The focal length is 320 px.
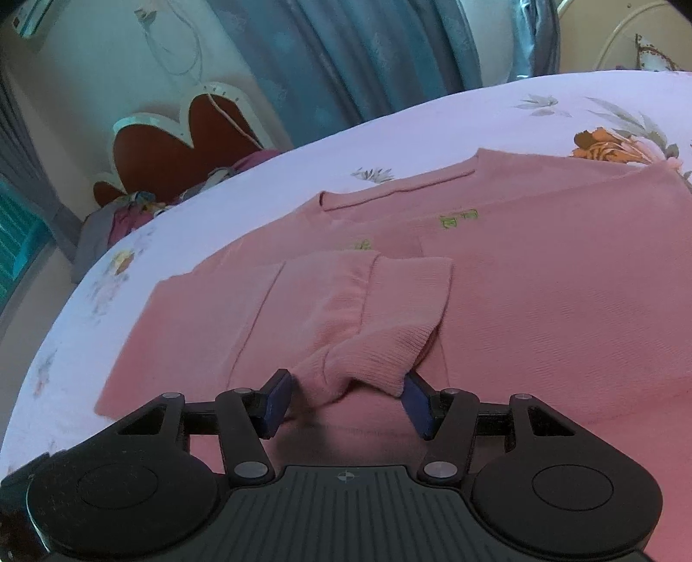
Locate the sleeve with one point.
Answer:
(368, 320)

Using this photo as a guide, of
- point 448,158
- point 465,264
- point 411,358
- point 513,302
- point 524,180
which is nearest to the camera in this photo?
point 411,358

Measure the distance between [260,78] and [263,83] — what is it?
27 millimetres

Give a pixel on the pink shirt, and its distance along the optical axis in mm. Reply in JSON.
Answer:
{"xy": [541, 303], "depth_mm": 158}

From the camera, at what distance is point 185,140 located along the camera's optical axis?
51.72 inches

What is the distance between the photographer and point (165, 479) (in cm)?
4.9

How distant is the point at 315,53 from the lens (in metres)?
0.940

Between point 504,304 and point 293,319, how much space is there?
5.45 inches

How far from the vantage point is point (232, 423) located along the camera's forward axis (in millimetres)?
76

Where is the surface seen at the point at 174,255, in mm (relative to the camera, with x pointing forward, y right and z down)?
(430, -254, -65)

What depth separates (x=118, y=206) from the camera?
1.360 meters

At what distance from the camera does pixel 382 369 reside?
0.143 m

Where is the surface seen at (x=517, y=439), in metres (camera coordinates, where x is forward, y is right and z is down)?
(0.064, 0.041, 0.033)

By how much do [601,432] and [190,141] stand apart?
171.1cm

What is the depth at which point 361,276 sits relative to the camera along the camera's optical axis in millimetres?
220

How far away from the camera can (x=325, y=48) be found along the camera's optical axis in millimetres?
931

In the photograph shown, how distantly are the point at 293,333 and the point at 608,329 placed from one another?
0.621 feet

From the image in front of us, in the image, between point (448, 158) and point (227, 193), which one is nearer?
point (448, 158)
